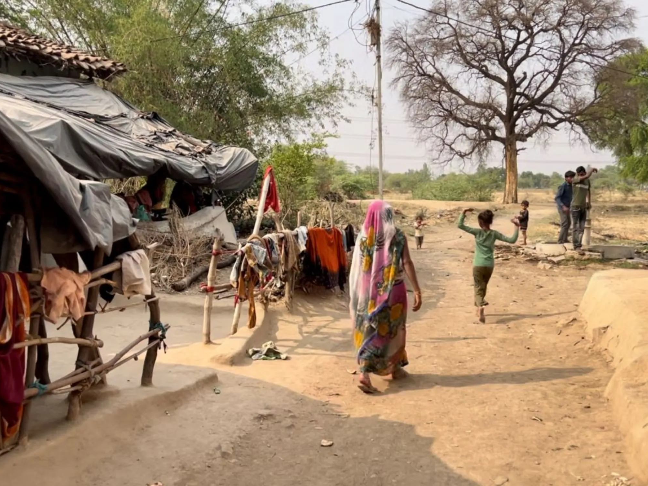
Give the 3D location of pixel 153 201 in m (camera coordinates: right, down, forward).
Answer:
(-3.42, -0.83, 11.94)

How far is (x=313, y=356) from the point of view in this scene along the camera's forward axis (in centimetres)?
697

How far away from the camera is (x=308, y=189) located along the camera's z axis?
19824 millimetres

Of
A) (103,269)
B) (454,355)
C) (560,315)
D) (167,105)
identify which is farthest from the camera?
(167,105)

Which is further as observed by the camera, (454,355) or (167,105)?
(167,105)

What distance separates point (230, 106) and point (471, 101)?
658 inches

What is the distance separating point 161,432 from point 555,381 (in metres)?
3.68

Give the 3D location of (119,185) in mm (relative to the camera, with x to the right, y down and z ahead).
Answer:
(-4965, -1389, 14435)

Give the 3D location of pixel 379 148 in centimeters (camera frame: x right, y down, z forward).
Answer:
(122, -206, 1302)

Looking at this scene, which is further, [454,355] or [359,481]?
[454,355]

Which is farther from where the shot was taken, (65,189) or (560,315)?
(560,315)

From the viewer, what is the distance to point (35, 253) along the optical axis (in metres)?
3.83

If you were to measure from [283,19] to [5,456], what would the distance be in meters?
15.0

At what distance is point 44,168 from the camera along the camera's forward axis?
335cm

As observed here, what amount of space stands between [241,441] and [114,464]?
100 centimetres

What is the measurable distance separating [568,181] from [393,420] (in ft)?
32.4

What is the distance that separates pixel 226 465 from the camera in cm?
425

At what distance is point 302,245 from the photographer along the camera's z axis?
29.2 feet

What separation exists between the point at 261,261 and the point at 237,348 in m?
1.17

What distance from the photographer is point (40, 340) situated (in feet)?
12.4

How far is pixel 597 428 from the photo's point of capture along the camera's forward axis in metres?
4.56

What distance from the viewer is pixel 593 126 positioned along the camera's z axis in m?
28.0

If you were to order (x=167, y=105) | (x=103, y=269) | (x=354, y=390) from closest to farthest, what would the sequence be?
(x=103, y=269)
(x=354, y=390)
(x=167, y=105)
